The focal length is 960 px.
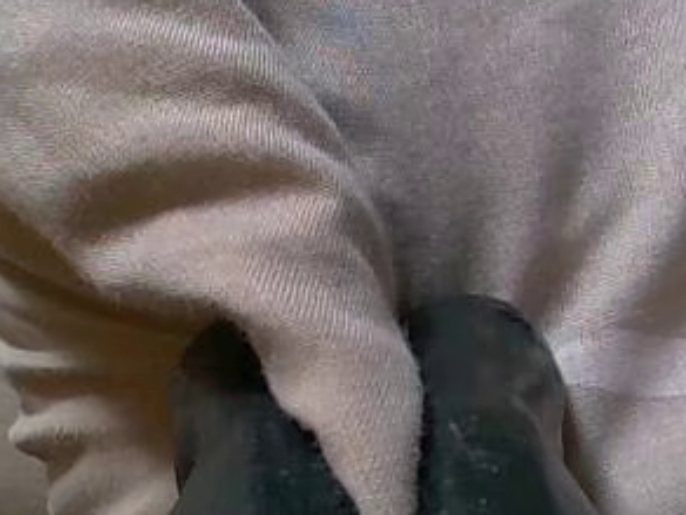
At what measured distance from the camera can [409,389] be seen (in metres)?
0.07

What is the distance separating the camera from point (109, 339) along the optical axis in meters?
0.11

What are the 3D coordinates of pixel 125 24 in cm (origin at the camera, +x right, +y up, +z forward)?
(-1.9, 2.0, 8.2)

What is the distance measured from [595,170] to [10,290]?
0.07 m

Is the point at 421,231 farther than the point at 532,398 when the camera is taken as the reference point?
Yes

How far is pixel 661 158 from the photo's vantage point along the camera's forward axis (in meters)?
0.11

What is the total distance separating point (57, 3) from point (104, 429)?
0.189 ft

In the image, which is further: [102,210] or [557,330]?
[557,330]

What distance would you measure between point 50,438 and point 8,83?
0.192 feet

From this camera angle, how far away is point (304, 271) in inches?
2.99

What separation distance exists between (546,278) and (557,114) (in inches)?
0.75

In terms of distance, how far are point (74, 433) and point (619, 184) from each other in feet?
0.24

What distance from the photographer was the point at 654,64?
0.11 metres

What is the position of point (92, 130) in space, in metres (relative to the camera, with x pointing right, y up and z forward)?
(-0.022, 0.011, 0.081)

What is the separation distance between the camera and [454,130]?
10.6 centimetres

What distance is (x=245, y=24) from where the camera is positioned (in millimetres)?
88

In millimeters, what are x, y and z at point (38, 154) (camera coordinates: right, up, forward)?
(-27, 9, 83)

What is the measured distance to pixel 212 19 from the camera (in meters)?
0.09

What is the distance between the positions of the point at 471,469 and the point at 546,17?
0.214 feet

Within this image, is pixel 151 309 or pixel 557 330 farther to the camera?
pixel 557 330

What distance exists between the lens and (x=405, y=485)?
6.4 centimetres
